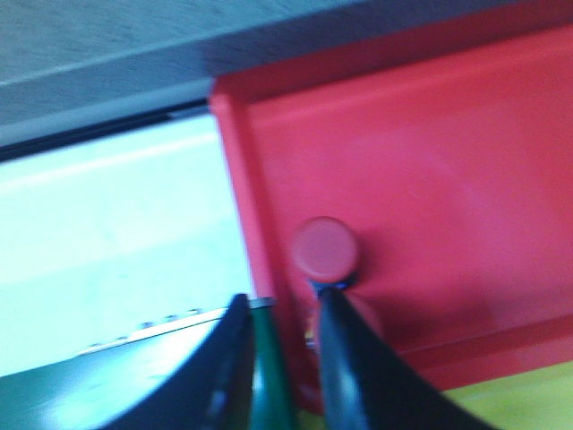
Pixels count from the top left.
How much distance separates the camera from the red plastic tray at 430,151? Use a full sentence.

The depth of the red plastic tray at 430,151 is 33.5 cm.

Judging from the image, how far is the red plastic tray at 430,151 from the round red plastic button at 326,247? Use a full sentence.

distance from the red plastic tray at 430,151 to the round red plastic button at 326,247 is roughly 14.4 cm

Say the depth of the round red plastic button at 326,247. Use a full sentence.

Along the camera's viewing axis, the round red plastic button at 326,247 is 24.1 cm out.

How far does the camera sit from the spot at pixel 529,322? Use a full sentence.

The spot at pixel 529,322 sits 29.1 cm from the camera.

Tell me how far into the scene the spot at pixel 501,159 sits, measured from the camera. Use a full sentence.

The z-distance from the camera to the spot at pixel 501,159 is 32.9 cm.

The spot at pixel 219,111 and the spot at pixel 566,331: which of them is farther from the lens? Use a full sentence.

In terms of distance to the camera, between the spot at pixel 219,111 and the spot at pixel 566,331 the larger belongs to the spot at pixel 219,111.

